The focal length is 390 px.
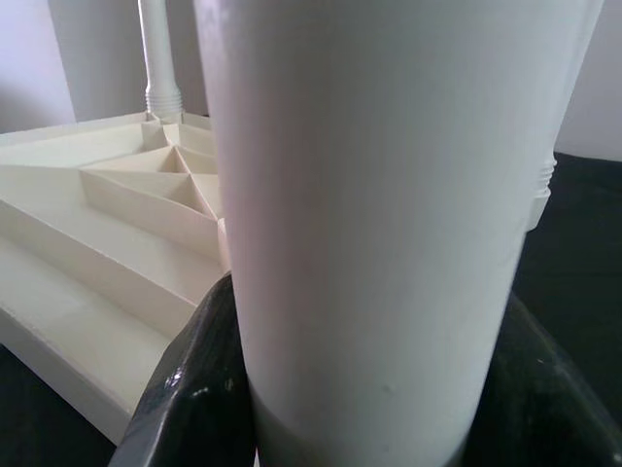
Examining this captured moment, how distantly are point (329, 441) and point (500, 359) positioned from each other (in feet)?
0.090

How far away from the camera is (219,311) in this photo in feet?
0.216

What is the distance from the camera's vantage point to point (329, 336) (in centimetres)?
5.2

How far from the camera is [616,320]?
0.237 metres

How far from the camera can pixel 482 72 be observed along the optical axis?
0.044 meters

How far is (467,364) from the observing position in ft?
0.176

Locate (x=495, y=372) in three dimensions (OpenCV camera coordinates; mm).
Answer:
(27, 21, 58)

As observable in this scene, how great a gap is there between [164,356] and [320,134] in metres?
0.042

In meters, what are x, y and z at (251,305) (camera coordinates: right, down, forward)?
(-0.009, 0.011, 0.056)

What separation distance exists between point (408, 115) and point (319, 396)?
3.8cm

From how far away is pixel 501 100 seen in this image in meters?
0.046

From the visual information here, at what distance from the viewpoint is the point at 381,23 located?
4.2cm

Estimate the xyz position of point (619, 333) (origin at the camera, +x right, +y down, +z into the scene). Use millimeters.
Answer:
(178, 61, 226)

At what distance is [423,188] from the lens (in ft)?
0.162

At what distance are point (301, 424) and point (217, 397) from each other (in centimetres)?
1.3

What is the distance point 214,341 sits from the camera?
0.061 m

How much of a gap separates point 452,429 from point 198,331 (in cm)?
4.1
